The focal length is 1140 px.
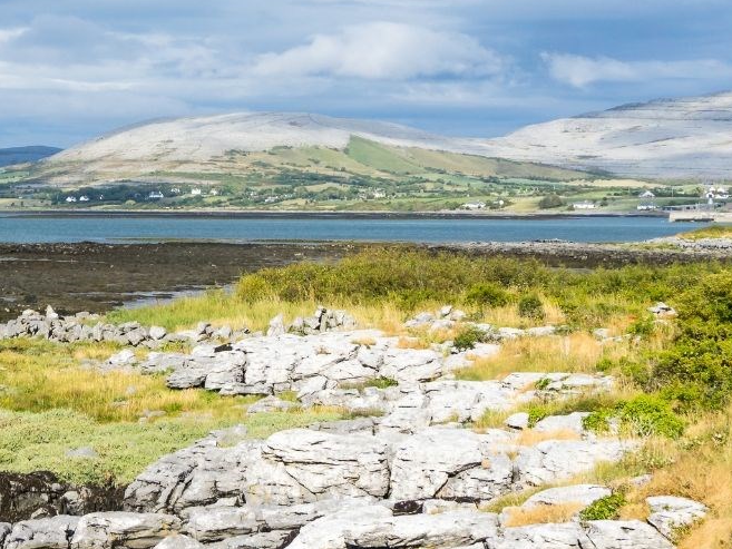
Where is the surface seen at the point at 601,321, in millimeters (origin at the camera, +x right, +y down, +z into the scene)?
(5852, 1190, 30095)

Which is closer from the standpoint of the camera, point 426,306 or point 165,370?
point 165,370

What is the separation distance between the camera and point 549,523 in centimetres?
1177

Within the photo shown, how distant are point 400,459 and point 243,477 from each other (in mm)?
2097

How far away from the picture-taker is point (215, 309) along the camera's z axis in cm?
3971

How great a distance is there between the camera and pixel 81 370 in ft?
90.2

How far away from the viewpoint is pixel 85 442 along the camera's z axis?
18589mm

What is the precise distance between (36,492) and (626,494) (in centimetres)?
806

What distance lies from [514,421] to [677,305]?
5.90 meters

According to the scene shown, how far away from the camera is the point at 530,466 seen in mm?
15075

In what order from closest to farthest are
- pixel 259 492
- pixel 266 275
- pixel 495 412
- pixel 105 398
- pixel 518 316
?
1. pixel 259 492
2. pixel 495 412
3. pixel 105 398
4. pixel 518 316
5. pixel 266 275

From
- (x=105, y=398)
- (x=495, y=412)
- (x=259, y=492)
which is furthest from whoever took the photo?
(x=105, y=398)

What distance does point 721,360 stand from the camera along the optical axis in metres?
18.9

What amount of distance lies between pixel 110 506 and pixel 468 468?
4876 millimetres

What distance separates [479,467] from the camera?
1506 centimetres

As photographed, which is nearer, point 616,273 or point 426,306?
point 426,306

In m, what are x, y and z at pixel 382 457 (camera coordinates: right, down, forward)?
(0.18, 2.42, 15.27)

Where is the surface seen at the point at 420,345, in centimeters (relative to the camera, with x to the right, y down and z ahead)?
(120, 166, 2704)

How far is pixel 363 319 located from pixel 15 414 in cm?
1390

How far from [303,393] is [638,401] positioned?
803cm

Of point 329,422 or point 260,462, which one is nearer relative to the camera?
point 260,462

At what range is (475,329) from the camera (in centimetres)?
2782

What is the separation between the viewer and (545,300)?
3571cm
